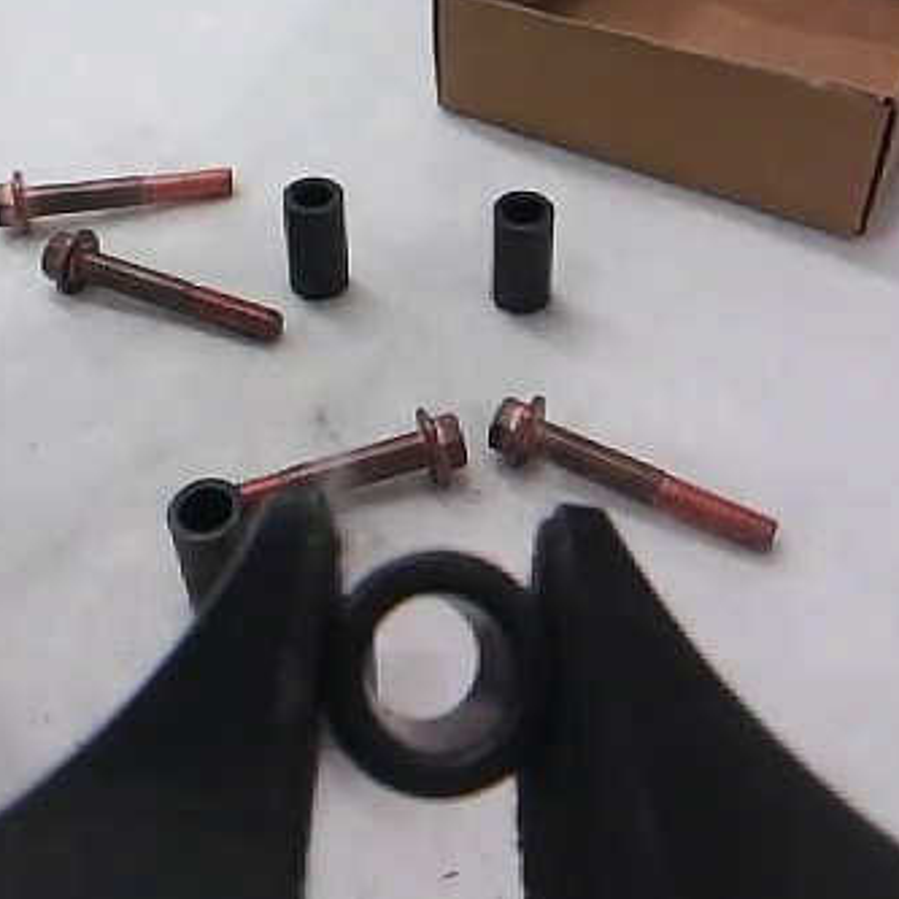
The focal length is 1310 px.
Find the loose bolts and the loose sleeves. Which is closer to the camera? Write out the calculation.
Loose bolts: at (630, 473), depth ≈ 32.2 cm
Loose sleeves: at (314, 233), depth ≈ 36.2 cm
Compare the depths: 32.2 < 36.2
Closer to the camera: loose bolts
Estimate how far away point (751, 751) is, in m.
0.08
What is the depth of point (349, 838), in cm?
26.3
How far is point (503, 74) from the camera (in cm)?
42.0
